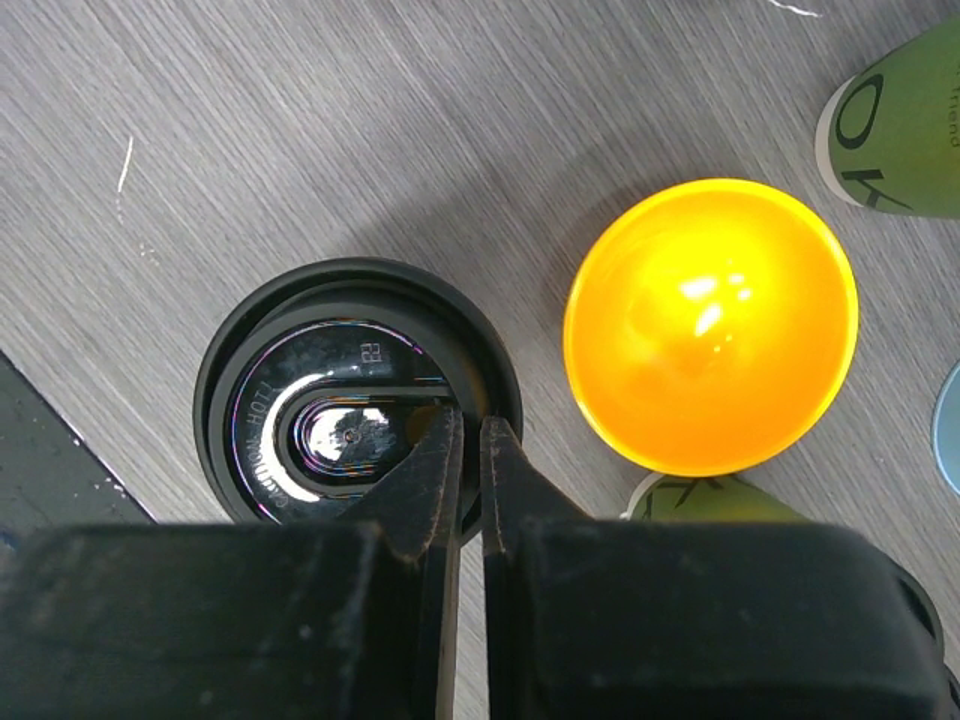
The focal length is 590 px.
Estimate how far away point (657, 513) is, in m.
0.250
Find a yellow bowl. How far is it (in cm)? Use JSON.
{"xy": [711, 318], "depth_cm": 25.2}
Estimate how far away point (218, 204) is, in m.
0.255
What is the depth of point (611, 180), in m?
0.260
